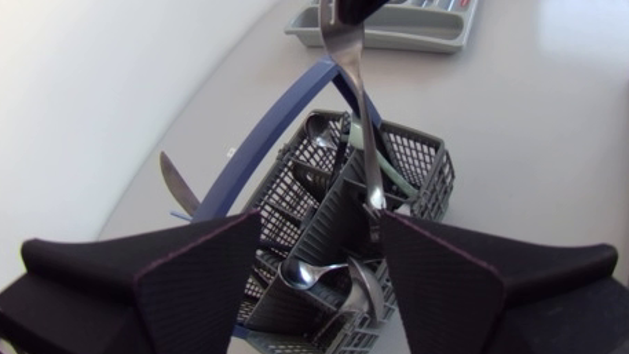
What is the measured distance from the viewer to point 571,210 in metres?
0.256

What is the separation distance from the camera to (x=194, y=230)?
7.2 centimetres

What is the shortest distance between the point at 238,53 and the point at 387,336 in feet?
2.339

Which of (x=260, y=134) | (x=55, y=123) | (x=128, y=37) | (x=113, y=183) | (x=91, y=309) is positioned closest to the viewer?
(x=91, y=309)

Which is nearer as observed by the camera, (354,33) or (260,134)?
(354,33)

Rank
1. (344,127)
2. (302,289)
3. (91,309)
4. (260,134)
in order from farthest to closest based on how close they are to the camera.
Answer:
(344,127) > (302,289) > (260,134) > (91,309)

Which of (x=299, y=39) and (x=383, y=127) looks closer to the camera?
(x=383, y=127)

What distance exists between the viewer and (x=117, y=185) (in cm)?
63.8

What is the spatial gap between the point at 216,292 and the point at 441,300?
0.055 m

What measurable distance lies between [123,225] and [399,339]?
58.9 centimetres

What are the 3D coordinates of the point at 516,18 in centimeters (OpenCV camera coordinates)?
(35.7, -26.4, 40.9)

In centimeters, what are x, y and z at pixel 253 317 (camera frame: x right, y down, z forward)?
(-5.1, 12.0, 24.3)

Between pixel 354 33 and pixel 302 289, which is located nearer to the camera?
pixel 354 33

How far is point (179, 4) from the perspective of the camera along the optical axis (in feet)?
2.035

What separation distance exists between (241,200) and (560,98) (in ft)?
1.614

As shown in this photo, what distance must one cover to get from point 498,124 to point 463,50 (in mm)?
159

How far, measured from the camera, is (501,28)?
414 mm

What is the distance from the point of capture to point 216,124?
61.0cm

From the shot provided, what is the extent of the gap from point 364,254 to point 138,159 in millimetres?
596

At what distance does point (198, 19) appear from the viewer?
0.674m

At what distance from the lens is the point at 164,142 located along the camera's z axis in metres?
0.675

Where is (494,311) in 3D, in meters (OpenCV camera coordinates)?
(0.031, 0.025, 0.044)

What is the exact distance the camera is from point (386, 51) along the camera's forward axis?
504mm
